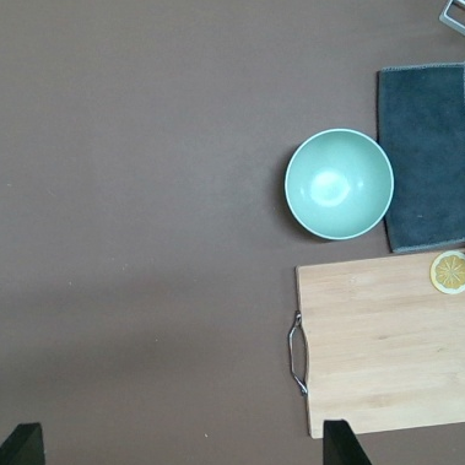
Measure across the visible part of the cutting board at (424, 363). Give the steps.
Real size ≈ 23.3 cm
Opposite edges: (414, 254), (431, 424)
Size in the image = √((431 − 414)² + (424 − 254)²) = 171 px
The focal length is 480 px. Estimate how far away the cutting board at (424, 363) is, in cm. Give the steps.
Distance = focal length × real size / size in the image = 480 × 23.3 / 171 = 65.4 cm
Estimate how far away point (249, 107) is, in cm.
60.9
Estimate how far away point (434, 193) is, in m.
0.623
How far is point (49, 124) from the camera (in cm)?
60.3
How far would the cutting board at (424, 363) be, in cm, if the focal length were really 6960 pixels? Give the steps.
Distance = focal length × real size / size in the image = 6960 × 23.3 / 171 = 948.4 cm
